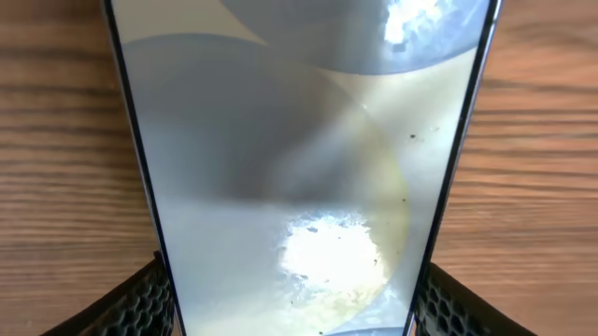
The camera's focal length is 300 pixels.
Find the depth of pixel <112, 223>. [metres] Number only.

0.115

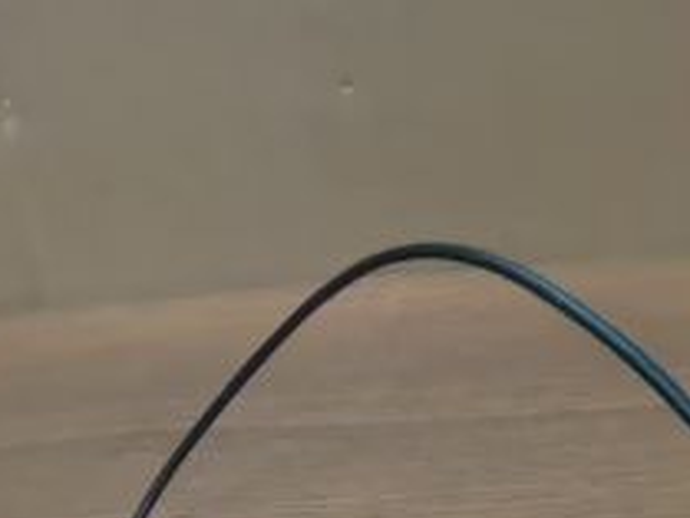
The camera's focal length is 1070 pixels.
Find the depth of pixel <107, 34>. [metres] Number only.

0.592

